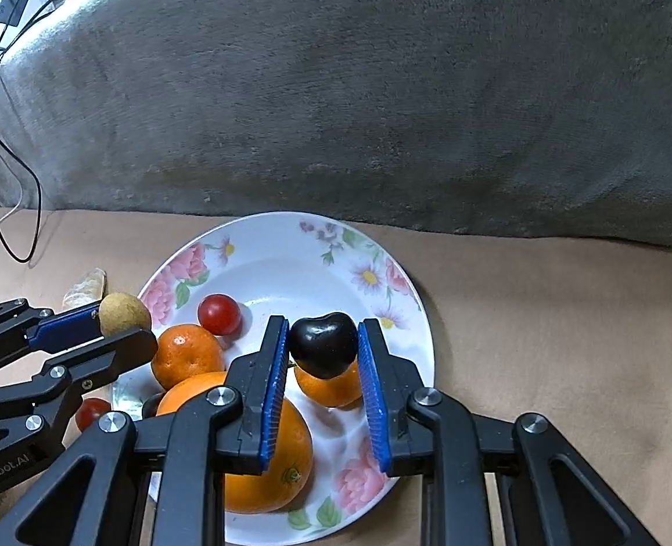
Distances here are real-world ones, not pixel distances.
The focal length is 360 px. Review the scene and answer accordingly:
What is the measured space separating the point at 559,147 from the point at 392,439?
146 mm

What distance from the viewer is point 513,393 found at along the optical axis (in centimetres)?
15.7

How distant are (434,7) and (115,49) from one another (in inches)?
6.29

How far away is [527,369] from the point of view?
0.162 metres

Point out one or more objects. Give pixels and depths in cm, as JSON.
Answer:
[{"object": "cherry tomato", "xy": [218, 313], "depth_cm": 19.0}, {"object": "floral plate", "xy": [374, 277], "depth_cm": 17.7}, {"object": "brown longan", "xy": [124, 311], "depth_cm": 13.8}, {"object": "dark cherry", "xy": [321, 343], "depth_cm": 11.4}]

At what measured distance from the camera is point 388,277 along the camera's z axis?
0.562 feet

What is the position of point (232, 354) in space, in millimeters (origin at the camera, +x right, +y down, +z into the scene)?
(-58, 47, 194)

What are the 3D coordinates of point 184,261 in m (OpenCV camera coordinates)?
(-0.093, -0.006, 0.207)

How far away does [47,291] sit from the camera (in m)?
0.255

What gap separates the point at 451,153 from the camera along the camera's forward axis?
0.529 feet

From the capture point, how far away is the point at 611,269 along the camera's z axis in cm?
17.3

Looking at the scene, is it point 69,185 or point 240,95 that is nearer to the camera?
point 240,95

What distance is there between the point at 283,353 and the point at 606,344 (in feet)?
0.570

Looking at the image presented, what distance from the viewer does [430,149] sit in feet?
0.533

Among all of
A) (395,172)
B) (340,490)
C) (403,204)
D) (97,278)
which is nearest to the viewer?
(340,490)

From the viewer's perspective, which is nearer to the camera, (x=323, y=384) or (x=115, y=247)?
(x=323, y=384)

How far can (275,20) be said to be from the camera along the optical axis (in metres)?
0.117

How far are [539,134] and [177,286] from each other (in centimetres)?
21.5
